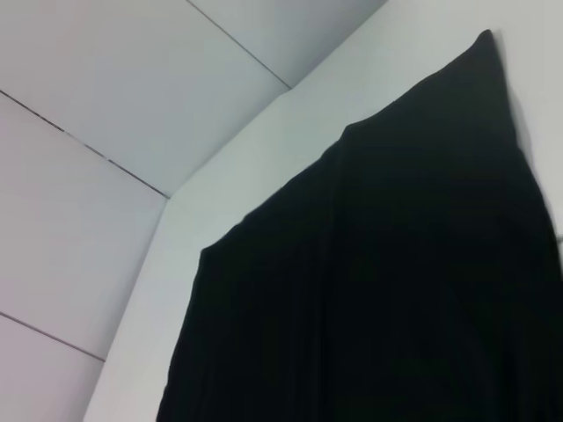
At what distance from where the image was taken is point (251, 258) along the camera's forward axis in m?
0.70

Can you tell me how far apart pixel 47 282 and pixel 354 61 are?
688 mm

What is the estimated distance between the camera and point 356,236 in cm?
53.2

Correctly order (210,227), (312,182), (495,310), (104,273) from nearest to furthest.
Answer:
1. (495,310)
2. (312,182)
3. (210,227)
4. (104,273)

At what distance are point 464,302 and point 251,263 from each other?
14.16 inches

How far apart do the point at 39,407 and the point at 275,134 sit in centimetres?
61.4

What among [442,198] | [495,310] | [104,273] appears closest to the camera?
[495,310]

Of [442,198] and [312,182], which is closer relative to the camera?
[442,198]

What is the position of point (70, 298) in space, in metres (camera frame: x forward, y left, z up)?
(1.022, 0.412, -0.164)

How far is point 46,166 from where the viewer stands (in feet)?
3.57

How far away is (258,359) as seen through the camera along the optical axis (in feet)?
1.84

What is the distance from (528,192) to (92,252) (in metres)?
0.90

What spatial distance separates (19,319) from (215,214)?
0.40 metres

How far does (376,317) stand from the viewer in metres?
0.45

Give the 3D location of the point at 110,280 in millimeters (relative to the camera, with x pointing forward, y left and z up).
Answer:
(1086, 359, -139)

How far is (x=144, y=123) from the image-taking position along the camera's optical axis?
3.530 ft

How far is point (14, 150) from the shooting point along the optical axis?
105.7 cm

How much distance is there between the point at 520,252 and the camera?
0.37 meters

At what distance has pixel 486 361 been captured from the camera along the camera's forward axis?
13.50 inches

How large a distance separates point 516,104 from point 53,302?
86.9cm

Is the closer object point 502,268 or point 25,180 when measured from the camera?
point 502,268

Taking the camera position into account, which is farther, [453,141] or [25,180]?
[25,180]

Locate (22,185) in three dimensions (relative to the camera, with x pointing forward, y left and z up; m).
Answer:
(1.043, 0.514, 0.051)
